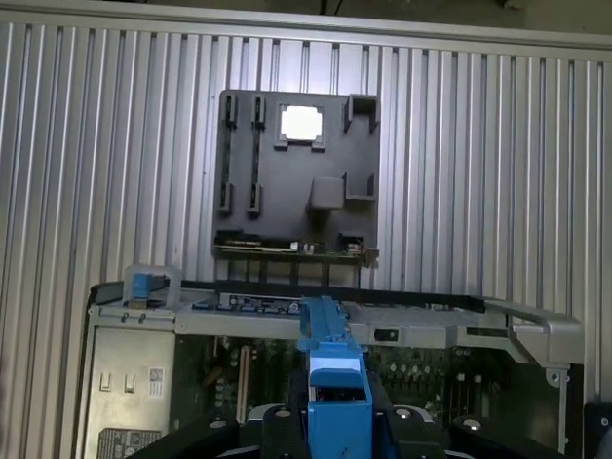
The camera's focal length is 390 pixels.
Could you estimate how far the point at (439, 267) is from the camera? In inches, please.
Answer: 19.2 inches
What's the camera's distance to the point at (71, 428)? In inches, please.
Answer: 18.1 inches
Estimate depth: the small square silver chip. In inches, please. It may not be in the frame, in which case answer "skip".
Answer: 18.7 inches
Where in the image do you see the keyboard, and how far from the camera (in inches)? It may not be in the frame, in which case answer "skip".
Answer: skip
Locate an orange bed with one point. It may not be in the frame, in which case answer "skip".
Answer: skip
